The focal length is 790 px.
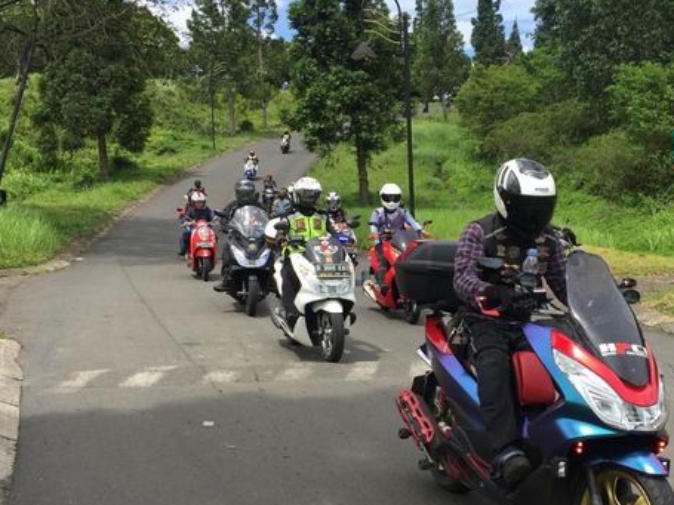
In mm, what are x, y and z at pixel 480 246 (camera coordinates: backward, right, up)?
(-4090, 757, 31)

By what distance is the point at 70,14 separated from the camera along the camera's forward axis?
815 inches

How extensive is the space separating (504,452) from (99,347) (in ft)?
19.6

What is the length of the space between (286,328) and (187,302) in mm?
3769

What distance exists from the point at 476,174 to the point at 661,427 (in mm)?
34876

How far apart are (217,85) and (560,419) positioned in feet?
209

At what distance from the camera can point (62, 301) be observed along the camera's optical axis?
463 inches

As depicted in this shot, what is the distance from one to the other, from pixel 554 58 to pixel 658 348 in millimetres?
29512

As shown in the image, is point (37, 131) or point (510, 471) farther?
point (37, 131)

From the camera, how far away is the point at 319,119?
1088 inches

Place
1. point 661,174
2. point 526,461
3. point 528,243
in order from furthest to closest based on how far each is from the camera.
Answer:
point 661,174 > point 528,243 > point 526,461

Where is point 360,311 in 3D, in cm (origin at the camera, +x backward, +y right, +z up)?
(-1117, 34, -84)

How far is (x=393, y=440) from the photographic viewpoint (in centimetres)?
544

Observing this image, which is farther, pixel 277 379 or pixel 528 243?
pixel 277 379

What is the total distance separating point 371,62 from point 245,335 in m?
20.0

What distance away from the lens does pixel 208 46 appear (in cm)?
6218

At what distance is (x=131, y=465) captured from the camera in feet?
16.4

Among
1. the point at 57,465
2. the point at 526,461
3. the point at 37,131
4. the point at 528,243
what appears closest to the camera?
the point at 526,461

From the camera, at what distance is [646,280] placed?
43.4 feet

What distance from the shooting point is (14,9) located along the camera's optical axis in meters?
27.5

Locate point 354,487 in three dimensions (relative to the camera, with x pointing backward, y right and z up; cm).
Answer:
(-459, 11, -138)

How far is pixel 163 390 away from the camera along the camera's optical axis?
6.80 meters

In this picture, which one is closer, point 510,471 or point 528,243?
point 510,471
